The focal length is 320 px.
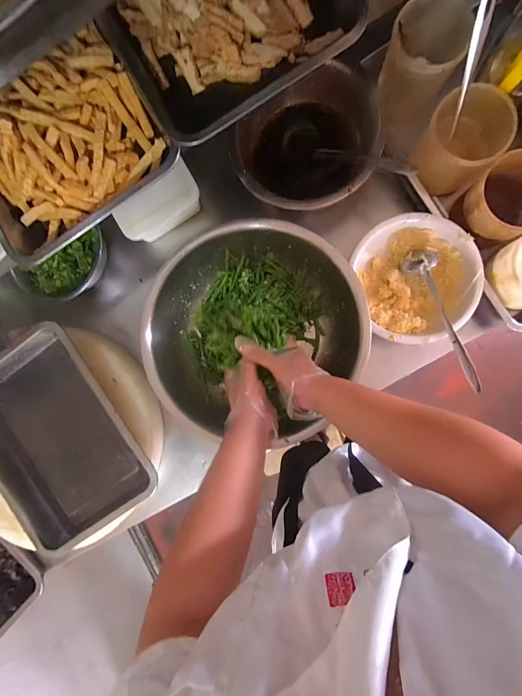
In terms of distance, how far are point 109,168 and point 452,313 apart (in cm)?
62.0

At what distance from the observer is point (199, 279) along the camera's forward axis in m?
0.646

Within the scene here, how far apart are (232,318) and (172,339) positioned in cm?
15.4

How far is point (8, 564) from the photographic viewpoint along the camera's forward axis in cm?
73.3

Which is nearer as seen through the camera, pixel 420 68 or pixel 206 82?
pixel 206 82

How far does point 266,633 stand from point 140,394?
50.8cm

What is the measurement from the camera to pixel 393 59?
0.554 meters

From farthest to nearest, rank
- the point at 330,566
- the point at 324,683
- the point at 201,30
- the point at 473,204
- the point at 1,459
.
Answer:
the point at 1,459, the point at 473,204, the point at 201,30, the point at 330,566, the point at 324,683

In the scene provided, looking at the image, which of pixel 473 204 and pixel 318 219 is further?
pixel 318 219

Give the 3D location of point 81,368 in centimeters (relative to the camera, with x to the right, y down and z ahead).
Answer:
(-35.0, 4.0, 61.6)

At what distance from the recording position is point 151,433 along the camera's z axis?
662 mm

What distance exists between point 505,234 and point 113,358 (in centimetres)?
74.9

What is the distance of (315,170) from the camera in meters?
0.685

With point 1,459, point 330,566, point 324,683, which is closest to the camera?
point 324,683

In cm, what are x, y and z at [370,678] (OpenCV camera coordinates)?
(6.1, 18.5, 17.7)

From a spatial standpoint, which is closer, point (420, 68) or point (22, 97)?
point (22, 97)

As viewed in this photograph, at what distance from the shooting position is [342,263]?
52.7 centimetres

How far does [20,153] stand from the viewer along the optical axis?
429 millimetres

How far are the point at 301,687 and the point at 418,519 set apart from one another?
0.505 ft

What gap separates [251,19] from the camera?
417mm

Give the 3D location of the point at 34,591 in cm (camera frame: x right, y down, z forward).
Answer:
(-52.4, 56.2, 73.1)

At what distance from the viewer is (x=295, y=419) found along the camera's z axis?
0.486 m

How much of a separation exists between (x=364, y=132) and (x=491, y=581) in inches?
28.66
